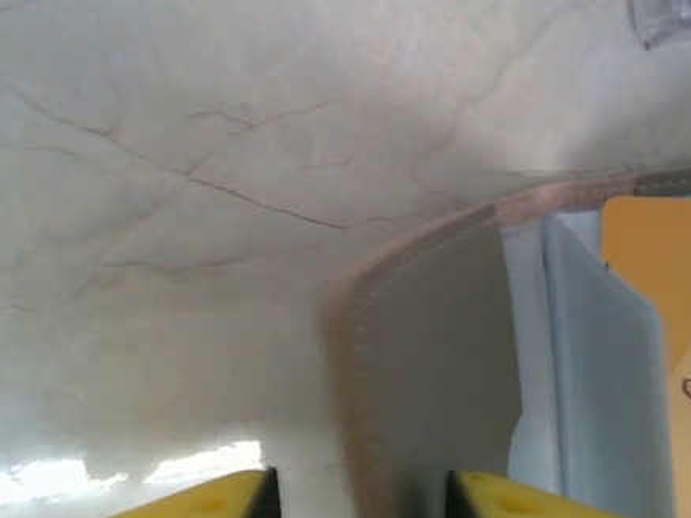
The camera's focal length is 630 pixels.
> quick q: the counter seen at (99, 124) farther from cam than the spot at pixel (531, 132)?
No.
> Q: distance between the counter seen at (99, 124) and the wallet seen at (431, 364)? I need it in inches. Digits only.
2.7
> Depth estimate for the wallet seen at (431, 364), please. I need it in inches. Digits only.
4.2
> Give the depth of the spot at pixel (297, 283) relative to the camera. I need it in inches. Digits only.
4.7
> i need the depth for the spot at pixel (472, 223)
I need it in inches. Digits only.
4.9
